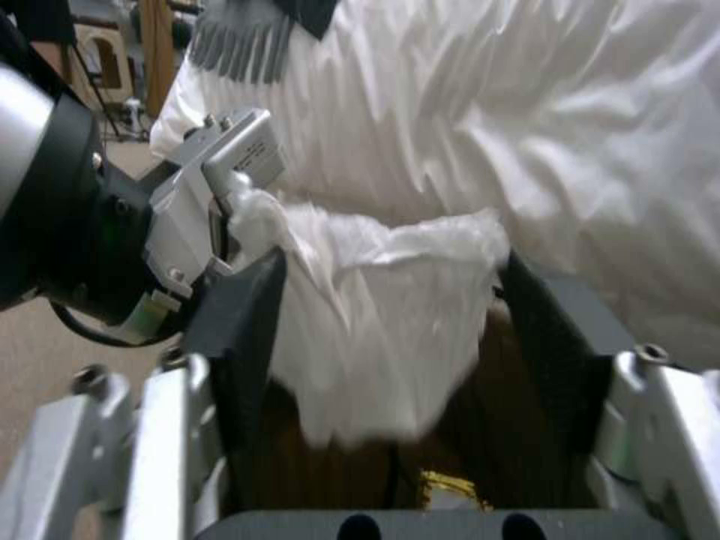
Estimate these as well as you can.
Operator: Looking at this photo, what's the depth of the spot at [334, 138]? A rough figure will do. Say it as you would aloud.
Robot: five hundred thirty millimetres
Operator: What distance is the spot at [460, 134] from the camera at? A rough figure will do. Say it as you would aloud.
Robot: four hundred twelve millimetres
Operator: What's the camera's distance to the spot at [117, 43]? A rough figure will do. Say it as you would aloud.
Robot: two thousand three hundred twenty-five millimetres
Operator: Report the depth value at the spot at [134, 130]. A rough figure will do. Say it as you would aloud.
Robot: two thousand one hundred twenty-one millimetres
Operator: Distance from the spot at [388, 100] to the spot at [479, 85]? A rough figure will do. Say it as you would aloud.
Robot: one hundred sixteen millimetres
Operator: Depth-wise, which is further back, the spot at [479, 85] or the spot at [388, 100]?
Robot: the spot at [388, 100]
Operator: Say the depth of the spot at [469, 137]. A rough figure will do. Say it as you would aloud.
Robot: four hundred six millimetres
